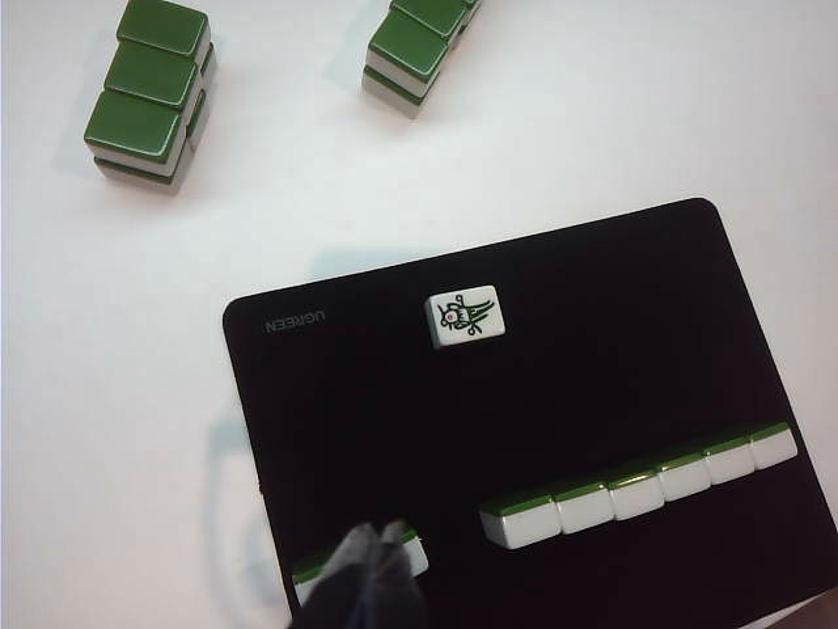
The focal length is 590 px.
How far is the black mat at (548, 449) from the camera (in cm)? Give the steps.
Actual size ≈ 36.6 cm
Edges: (268, 511), (787, 397)
Apparent size = sqrt((787 - 268)^2 + (511 - 397)^2) = 531 px
Depth = focal length * actual size / apparent size = 590 * 36.6 / 531 = 40.7 cm
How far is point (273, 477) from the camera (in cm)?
34.8
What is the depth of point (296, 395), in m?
0.360
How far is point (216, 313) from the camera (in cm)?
36.4
